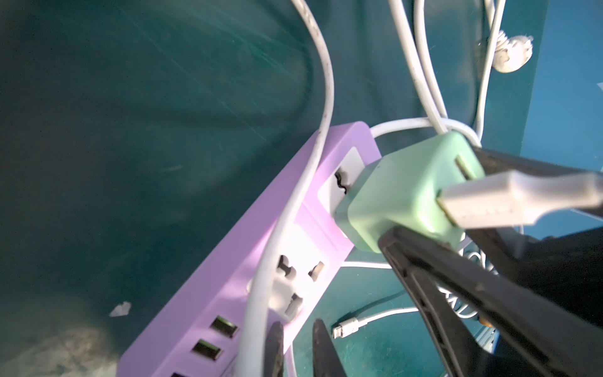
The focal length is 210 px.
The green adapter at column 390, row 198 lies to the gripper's right.
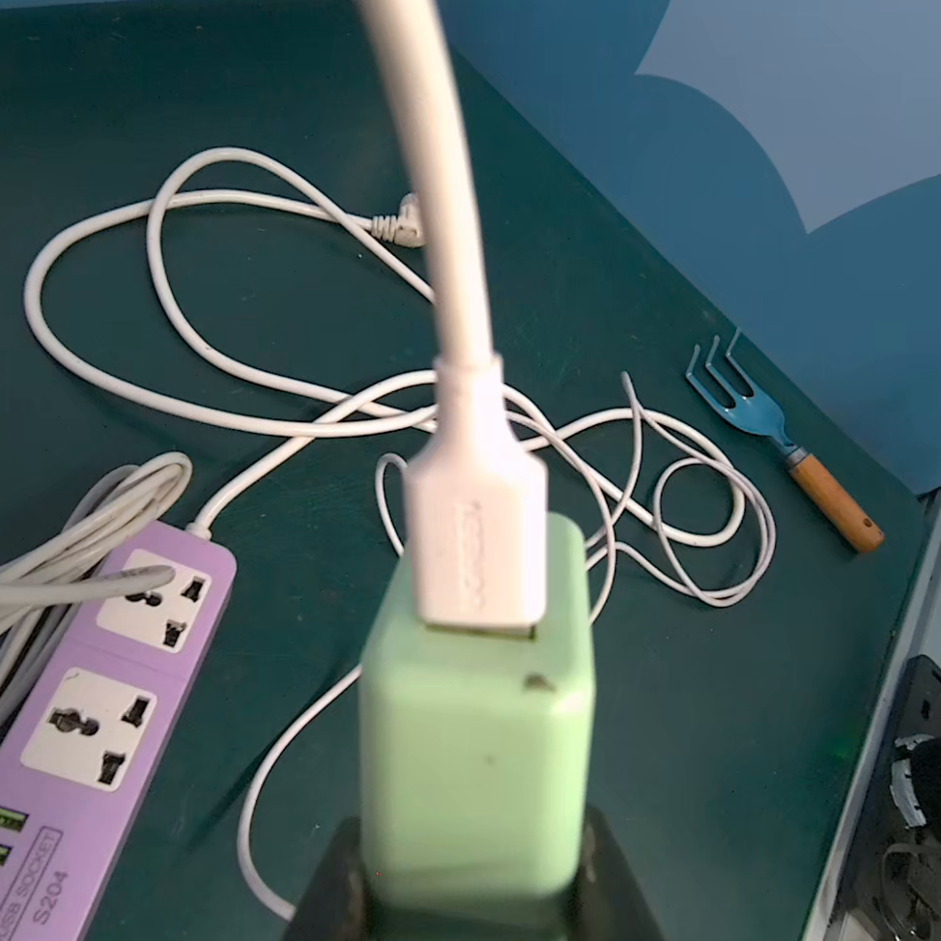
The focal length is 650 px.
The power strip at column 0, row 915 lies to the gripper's left.
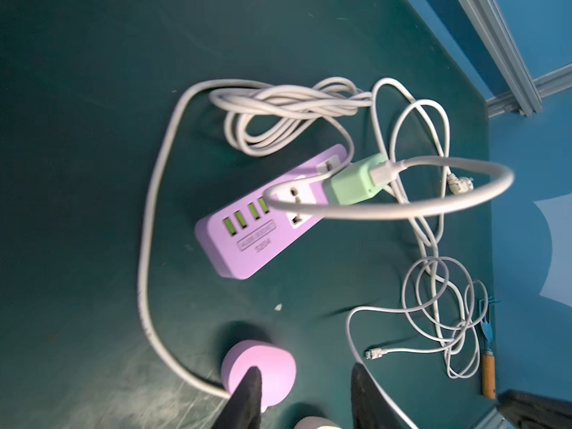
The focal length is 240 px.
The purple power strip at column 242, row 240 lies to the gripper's left.
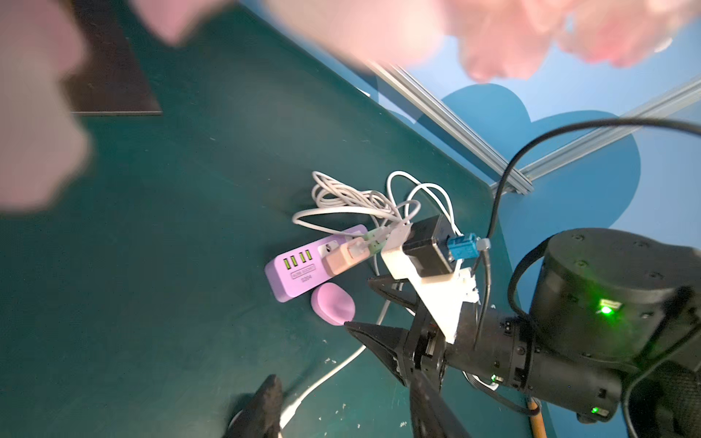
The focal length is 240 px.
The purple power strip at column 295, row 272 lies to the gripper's left.
